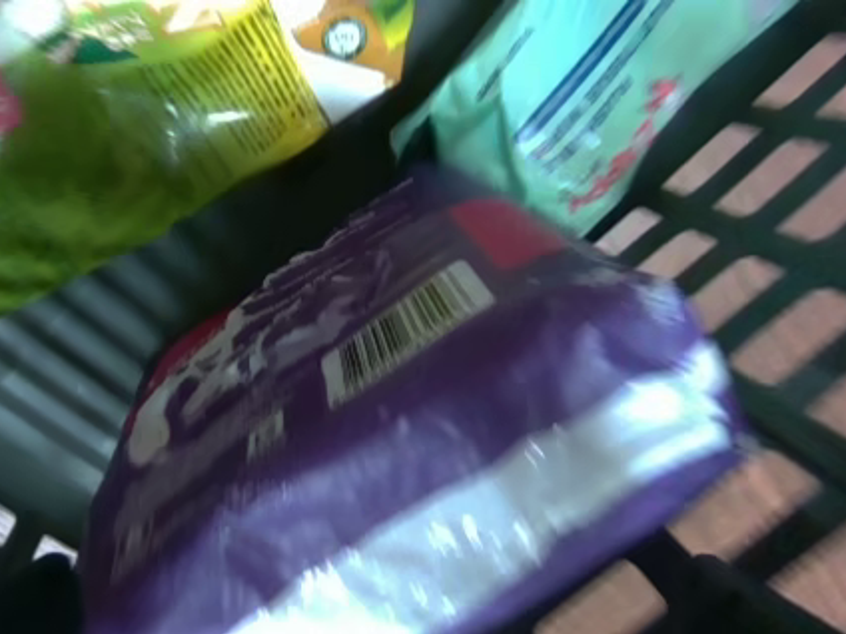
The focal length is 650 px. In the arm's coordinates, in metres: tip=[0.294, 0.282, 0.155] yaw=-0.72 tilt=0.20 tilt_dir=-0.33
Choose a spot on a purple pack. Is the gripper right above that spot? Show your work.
Purple pack: at (425, 431)
Spot straight below the gripper: (357, 573)
Error right in the image ≈ 0.012 m
Error up in the image ≈ 0.020 m
Image right, in the arm's axes = (cos(yaw), sin(yaw)) = (cos(-0.72), sin(-0.72)) = (0.752, -0.659)
Image up, in the arm's axes = (-sin(yaw), cos(yaw)) = (0.659, 0.752)
Move = error right · image right + error up · image up = 0.012 · (0.752, -0.659) + 0.020 · (0.659, 0.752) = (0.022, 0.007) m
New position = tip + move = (0.294, 0.282) + (0.022, 0.007) = (0.316, 0.289) m
Length of the move = √(0.022² + 0.007²) = 0.023 m
Lined up (within 0.02 m)? 0.023 ≥ 0.02, so no
